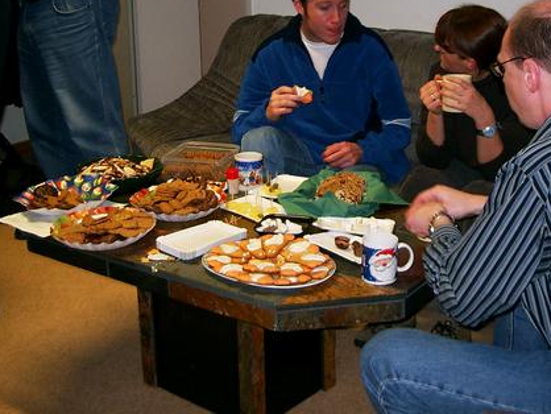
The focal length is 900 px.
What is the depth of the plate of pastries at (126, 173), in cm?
251.6
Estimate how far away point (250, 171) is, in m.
2.545
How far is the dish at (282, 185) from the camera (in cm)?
255.0
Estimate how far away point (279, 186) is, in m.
2.535
